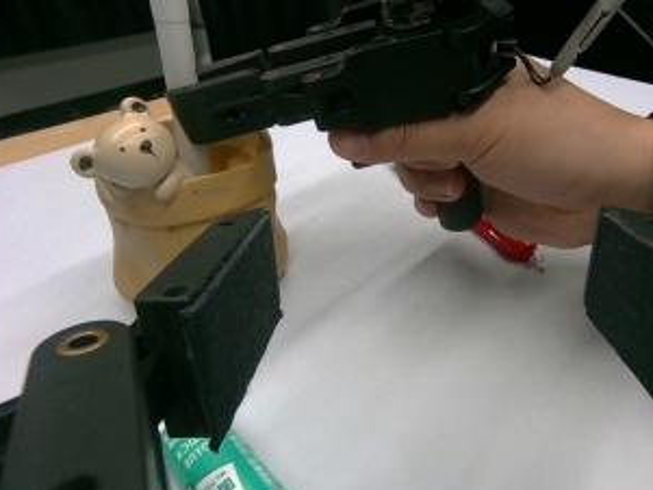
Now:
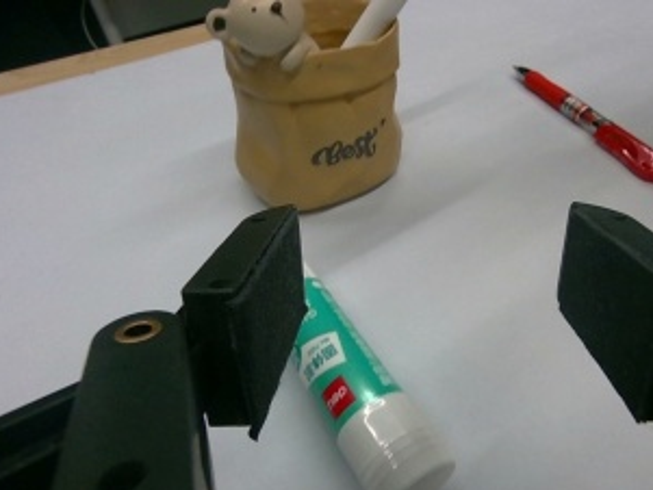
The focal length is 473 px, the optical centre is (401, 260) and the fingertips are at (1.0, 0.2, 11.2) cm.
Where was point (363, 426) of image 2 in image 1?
out of view
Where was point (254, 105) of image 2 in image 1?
[131, 230]
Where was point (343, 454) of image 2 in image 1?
out of view
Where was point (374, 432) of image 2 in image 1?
out of view
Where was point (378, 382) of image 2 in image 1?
out of view
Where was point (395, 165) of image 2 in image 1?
[285, 265]
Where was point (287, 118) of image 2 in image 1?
[166, 240]
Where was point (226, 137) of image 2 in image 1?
[103, 251]
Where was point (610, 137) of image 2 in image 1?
[479, 222]
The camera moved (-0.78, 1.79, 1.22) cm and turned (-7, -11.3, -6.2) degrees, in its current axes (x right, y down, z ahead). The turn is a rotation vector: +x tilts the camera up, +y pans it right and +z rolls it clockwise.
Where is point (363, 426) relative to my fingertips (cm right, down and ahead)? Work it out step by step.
Same point in image 1: out of view, so can't triangulate
Depth: about 13.4 cm
Right of the camera = (x - centre x) * depth / focal length = (363 - 401) * 13.4 / 473 = -1.1 cm
Down from the camera = (y - centre y) * depth / focal length = (426 - 260) * 13.4 / 473 = 4.7 cm
From the fingertips = (right, down, depth) - fingertips = (-1.1, 4.7, 13.4) - (1.0, 0.2, 11.2) = (-2.1, 4.5, 2.2) cm
If I closed now, would that point be between the fingertips? no
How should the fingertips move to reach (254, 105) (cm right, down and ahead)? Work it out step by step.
Same point in image 1: (131, 230)
Lens distortion: small
Corrected for the turn = (131, 230) rotated by (7, 11.3, 6.2) degrees = (247, 154)
Disparity in y = 154 - 105 = 49 px
Pixels from centre = 154 - 260 = -106 px
Depth = (focal length * move down - pixels from centre * move ahead) / disparity = (473 * 1.79 - (-106) * 1.22) / 49 = (846.67 - (-129.32)) / 49 = 975.99 / 49 = 19.9 cm
Right of the camera = (x - centre x) * depth / focal length = (254 - 401) * 19.9 / 473 = -6.2 cm
Down from the camera = (y - centre y) * depth / focal length = (105 - 260) * 19.9 / 473 = -6.5 cm
From the fingertips = (right, down, depth) - fingertips = (-6.2, -6.5, 19.9) - (1.0, 0.2, 11.2) = (-7.2, -6.7, 8.7) cm
If I closed now, would that point be between the fingertips? no
